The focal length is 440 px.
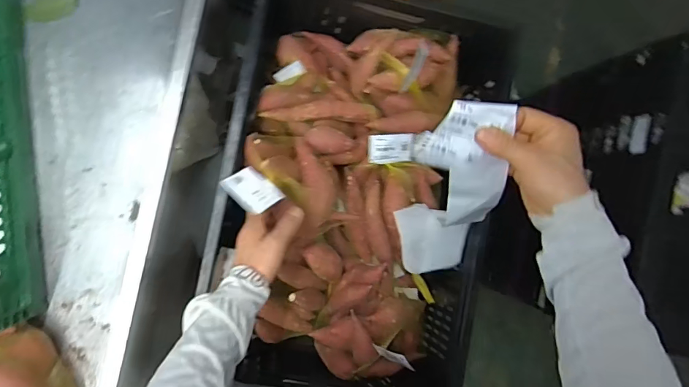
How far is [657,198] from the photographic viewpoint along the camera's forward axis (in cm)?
75.9

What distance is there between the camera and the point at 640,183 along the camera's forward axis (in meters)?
0.789

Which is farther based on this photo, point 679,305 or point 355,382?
point 679,305

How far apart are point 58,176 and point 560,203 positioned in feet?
1.866

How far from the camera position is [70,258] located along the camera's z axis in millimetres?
521

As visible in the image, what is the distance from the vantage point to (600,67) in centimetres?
97.2

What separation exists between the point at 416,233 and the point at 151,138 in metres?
0.393

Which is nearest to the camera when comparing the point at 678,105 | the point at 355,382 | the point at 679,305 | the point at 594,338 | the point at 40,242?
the point at 594,338

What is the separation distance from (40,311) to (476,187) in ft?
1.759

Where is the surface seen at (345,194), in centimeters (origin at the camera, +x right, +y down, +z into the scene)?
(0.1, 0.3, 68.7)

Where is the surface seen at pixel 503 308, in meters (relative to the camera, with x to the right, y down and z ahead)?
(0.406, 0.297, 1.130)

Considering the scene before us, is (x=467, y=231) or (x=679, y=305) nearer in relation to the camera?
(x=467, y=231)

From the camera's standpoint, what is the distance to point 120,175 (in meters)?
0.542

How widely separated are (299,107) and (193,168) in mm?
332

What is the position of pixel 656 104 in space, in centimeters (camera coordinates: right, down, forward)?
(54.5, -15.5, 80.4)

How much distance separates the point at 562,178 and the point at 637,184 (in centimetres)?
47.4

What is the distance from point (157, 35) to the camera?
557 mm

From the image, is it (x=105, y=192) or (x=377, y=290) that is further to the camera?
(x=377, y=290)

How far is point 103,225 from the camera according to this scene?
532 mm

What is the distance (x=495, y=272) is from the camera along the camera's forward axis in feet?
3.743

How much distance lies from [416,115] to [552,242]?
12.54 inches

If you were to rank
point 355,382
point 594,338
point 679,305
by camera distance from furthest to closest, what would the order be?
point 679,305
point 355,382
point 594,338

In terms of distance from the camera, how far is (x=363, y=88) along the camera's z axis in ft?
2.253
